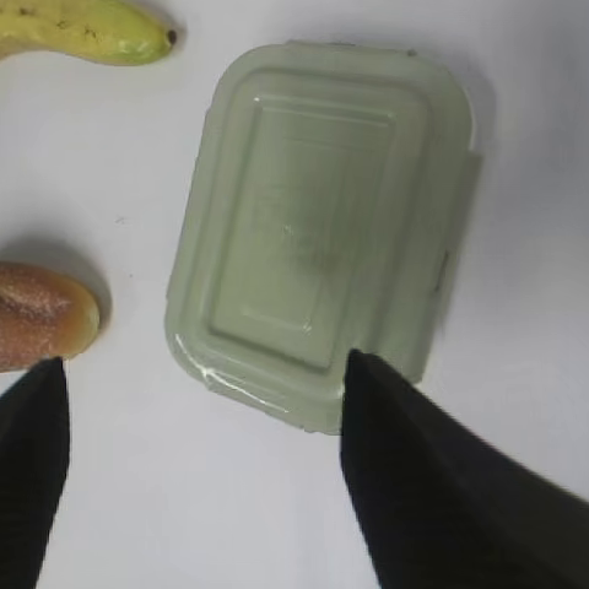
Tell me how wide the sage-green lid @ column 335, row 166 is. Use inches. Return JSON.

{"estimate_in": 4.0}

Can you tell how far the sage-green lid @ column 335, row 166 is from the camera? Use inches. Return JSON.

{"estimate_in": 8.6}

